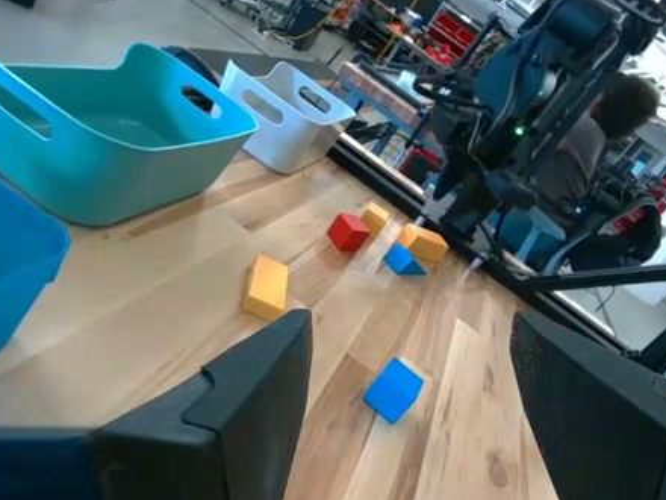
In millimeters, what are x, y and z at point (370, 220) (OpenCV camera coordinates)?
(47, -36, 602)

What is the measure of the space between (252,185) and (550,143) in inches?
12.60

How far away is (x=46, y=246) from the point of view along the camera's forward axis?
0.816 feet

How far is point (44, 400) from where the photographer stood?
246 mm

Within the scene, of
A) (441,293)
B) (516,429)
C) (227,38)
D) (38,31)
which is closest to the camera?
(516,429)

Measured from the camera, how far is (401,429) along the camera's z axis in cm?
35.9

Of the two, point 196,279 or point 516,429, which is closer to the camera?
point 196,279

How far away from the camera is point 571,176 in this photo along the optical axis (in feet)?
1.836

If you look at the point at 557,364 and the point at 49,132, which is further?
the point at 49,132

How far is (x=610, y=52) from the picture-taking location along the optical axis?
469mm

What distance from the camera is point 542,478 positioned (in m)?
0.401

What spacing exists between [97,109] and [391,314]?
0.334 m

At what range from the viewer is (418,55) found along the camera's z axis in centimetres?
417.2

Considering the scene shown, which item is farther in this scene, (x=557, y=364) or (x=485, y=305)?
(x=485, y=305)

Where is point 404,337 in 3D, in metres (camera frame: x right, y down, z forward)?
(0.069, 0.083, 0.465)

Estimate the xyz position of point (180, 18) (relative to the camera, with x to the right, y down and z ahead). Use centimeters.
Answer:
(-121.5, -185.9, 404.5)

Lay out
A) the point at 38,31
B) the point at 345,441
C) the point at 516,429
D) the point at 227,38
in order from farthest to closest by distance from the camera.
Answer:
the point at 227,38 → the point at 38,31 → the point at 516,429 → the point at 345,441

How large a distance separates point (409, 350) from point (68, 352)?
27.9 cm

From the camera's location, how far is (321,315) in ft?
1.383

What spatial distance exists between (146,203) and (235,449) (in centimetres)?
34.8

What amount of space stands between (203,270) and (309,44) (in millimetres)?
4403

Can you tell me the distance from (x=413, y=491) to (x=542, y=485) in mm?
148

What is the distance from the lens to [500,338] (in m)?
0.576
